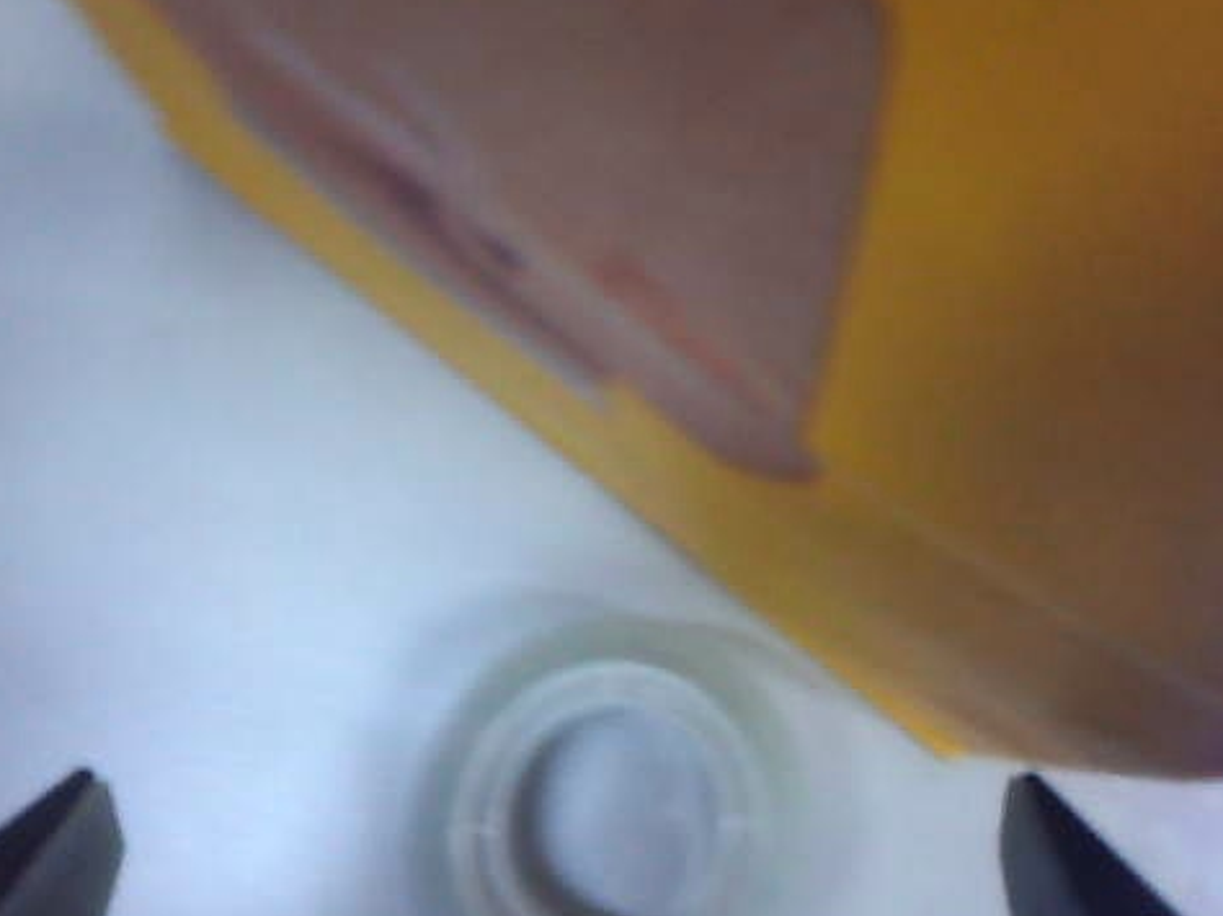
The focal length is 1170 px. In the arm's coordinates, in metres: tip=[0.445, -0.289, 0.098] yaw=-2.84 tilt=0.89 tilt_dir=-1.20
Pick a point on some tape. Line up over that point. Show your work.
Tape: at (592, 808)
Where the gripper would land: (632, 791)
Offset right in the image ≈ -0.006 m
Offset up in the image ≈ -0.002 m
Image right, in the arm's axes = (cos(yaw), sin(yaw)) = (cos(-2.84), sin(-2.84)) = (-0.955, -0.297)
Image up, in the arm's axes = (-sin(yaw), cos(yaw)) = (0.297, -0.955)
Move = offset right × image right + offset up × image up = -0.006 × (-0.955, -0.297) + (-0.002) × (0.297, -0.955) = (0.005, 0.004) m
Goal = tip + move = (0.445, -0.289) + (0.005, 0.004) = (0.450, -0.285) m
Length of the move = √(0.005² + 0.004²) = 0.006 m
Already lined up (within 0.02 m)? 0.006 < 0.02, so yes
